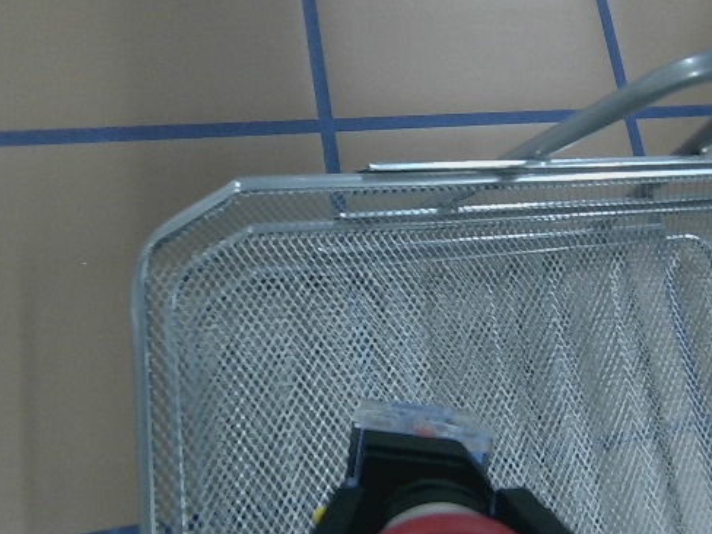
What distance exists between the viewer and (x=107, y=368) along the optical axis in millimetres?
397

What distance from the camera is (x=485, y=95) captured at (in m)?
0.49

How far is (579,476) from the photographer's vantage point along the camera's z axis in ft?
1.27

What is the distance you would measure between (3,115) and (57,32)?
0.06 meters

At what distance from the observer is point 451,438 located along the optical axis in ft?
0.56

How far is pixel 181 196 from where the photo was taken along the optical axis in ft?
1.41

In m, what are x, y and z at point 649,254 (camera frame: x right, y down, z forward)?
(0.192, -0.008, 0.436)

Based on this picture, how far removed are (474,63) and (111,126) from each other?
0.839 feet

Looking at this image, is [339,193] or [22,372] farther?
[22,372]

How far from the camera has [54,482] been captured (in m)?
0.38

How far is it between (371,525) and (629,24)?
1.680 ft

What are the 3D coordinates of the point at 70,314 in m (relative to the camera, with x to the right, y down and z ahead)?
(-0.165, 0.028, 0.400)

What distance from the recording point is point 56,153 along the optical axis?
0.42m

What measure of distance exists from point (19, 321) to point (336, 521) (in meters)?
0.32

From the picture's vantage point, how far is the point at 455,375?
395mm

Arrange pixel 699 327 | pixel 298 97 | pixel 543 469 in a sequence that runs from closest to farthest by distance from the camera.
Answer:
pixel 543 469
pixel 699 327
pixel 298 97

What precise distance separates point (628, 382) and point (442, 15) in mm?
291

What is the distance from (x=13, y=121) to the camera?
0.42 m

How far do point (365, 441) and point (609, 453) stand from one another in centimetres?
28.0

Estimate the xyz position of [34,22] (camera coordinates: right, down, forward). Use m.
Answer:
(-0.201, -0.153, 0.433)

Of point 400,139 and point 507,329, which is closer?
point 507,329

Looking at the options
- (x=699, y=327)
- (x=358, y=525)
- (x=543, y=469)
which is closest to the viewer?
(x=358, y=525)
